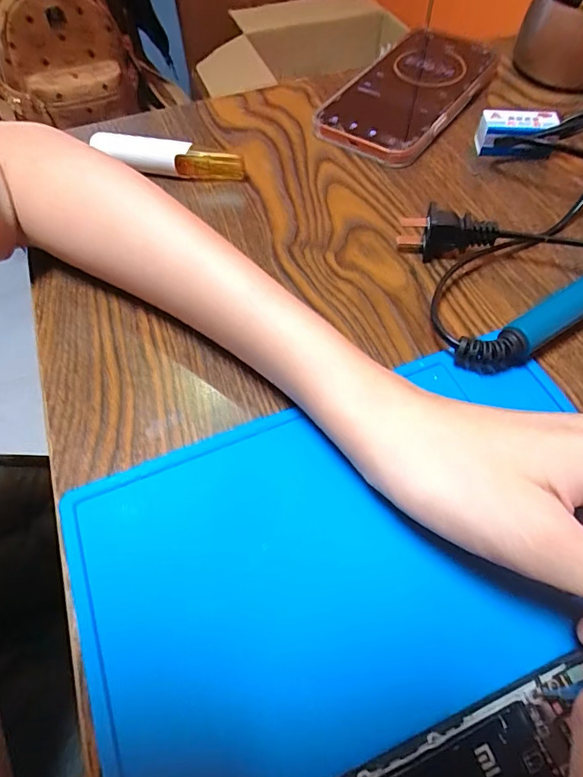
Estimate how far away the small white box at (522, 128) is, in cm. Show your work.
Opposite edges: (478, 121), (559, 123)
True span ≈ 5.5 cm
Span in the image = √((559 - 478)² + (123 - 121)²) = 81 px
Focal length ≈ 460 px
Depth = focal length · true span / span in the image = 460 · 5.5 / 81 = 31.2 cm
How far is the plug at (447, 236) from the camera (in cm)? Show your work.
Opposite edges: (399, 249), (493, 223)
True span ≈ 5.5 cm
Span in the image = √((493 - 399)² + (249 - 223)²) = 98 px
Depth = focal length · true span / span in the image = 460 · 5.5 / 98 = 25.8 cm
